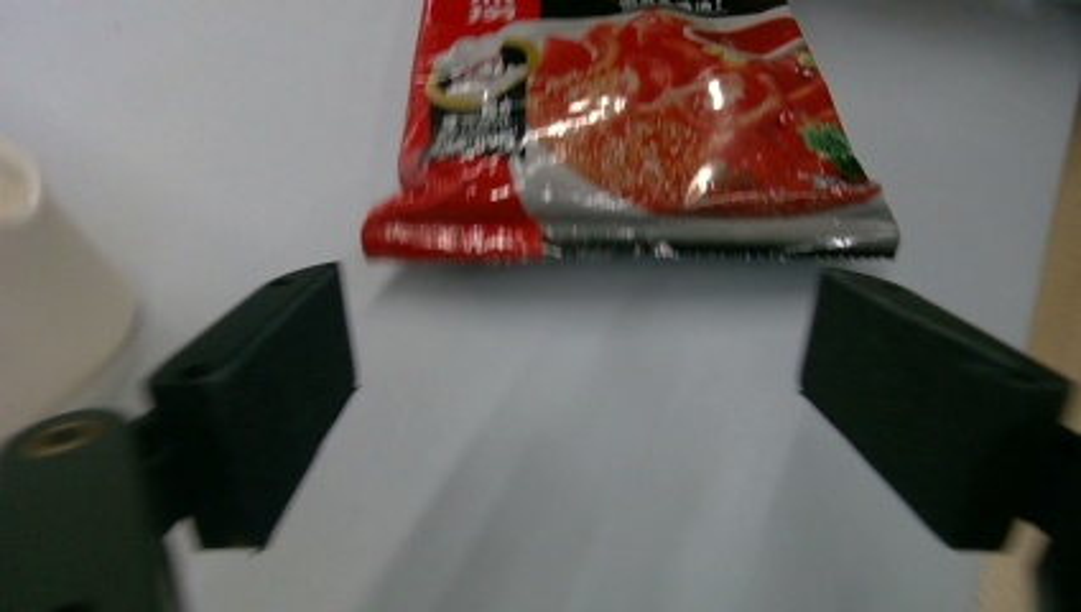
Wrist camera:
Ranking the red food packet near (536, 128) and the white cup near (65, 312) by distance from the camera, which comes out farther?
The red food packet.
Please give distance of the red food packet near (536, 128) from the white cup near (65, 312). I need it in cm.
13.4cm.
